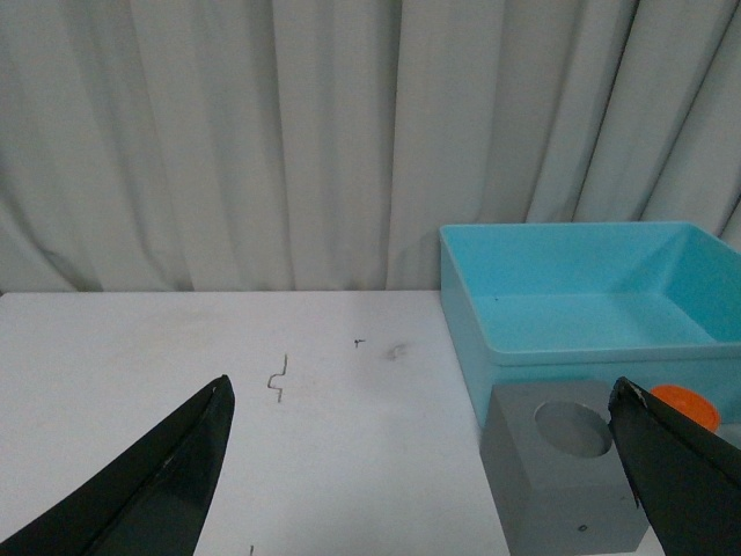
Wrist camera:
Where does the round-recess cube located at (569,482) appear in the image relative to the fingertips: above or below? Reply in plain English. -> In the image, the round-recess cube located at (569,482) is below the fingertips.
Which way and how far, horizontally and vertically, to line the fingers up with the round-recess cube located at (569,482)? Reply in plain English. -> Shift it 11.3cm right and 17.5cm down.
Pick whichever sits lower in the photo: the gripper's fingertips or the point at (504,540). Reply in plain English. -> The point at (504,540) is lower in the photo.
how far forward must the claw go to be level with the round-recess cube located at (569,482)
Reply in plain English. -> The round-recess cube located at (569,482) is 10.5cm ahead.
